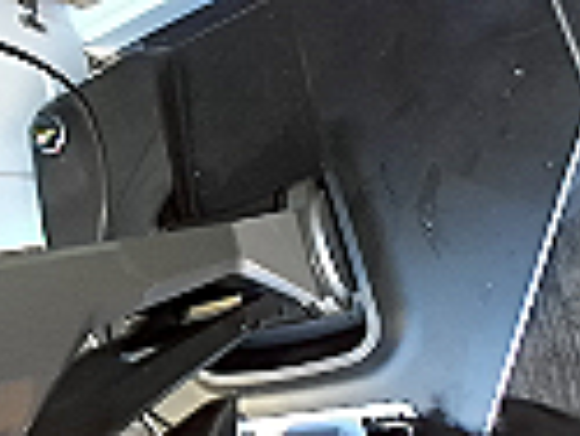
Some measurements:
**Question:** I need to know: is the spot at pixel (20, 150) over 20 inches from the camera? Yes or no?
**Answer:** yes

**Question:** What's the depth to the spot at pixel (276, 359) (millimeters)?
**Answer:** 432 millimeters or so.

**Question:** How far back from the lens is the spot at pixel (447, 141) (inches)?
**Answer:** 15.0 inches from the camera.

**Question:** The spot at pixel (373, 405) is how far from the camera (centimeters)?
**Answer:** 39.2 centimeters or so.

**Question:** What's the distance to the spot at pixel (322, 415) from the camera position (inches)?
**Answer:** I'd say 16.2 inches.

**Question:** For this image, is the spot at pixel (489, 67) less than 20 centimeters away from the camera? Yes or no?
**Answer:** no

